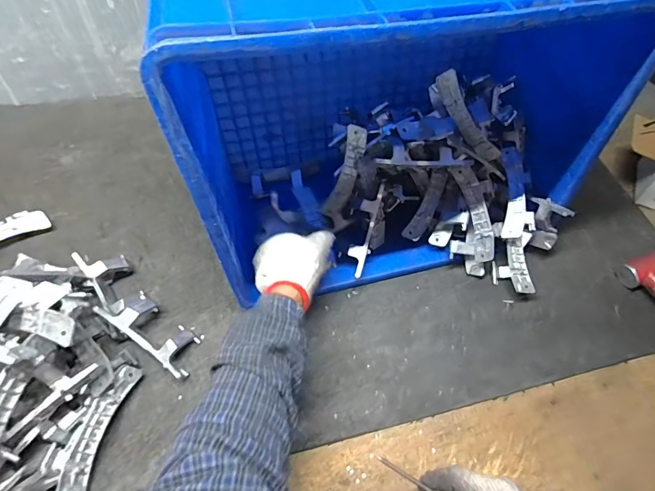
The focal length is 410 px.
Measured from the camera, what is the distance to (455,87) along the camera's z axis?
55.5 cm

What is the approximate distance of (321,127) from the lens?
29.78 inches

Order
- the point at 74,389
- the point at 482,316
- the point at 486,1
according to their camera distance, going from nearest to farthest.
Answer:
the point at 486,1, the point at 74,389, the point at 482,316

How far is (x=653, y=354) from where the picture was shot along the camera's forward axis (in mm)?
551

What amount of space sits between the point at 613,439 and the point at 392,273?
373 mm

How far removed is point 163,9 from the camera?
37.5cm

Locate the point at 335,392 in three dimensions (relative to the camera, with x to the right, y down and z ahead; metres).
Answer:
(0.013, 0.201, 0.555)

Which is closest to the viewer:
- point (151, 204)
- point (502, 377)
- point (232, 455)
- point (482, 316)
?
point (232, 455)

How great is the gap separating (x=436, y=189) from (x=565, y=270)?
262 mm

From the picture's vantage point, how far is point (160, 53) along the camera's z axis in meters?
0.31

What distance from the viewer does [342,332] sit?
0.61m

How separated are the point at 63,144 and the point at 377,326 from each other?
2.354 ft

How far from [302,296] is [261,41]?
283 millimetres

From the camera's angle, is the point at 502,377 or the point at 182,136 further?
the point at 502,377

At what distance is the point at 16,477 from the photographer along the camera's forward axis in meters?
0.48

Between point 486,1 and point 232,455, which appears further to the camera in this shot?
point 486,1

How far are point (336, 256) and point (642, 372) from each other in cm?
47.8

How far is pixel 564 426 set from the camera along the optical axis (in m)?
0.51

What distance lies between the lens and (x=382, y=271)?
645 mm

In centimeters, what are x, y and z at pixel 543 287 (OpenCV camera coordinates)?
(35.6, 6.9, 63.6)

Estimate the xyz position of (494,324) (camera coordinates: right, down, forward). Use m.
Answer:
(0.260, 0.123, 0.607)

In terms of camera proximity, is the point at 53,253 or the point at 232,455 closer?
the point at 232,455

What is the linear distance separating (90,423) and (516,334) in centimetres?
58.1
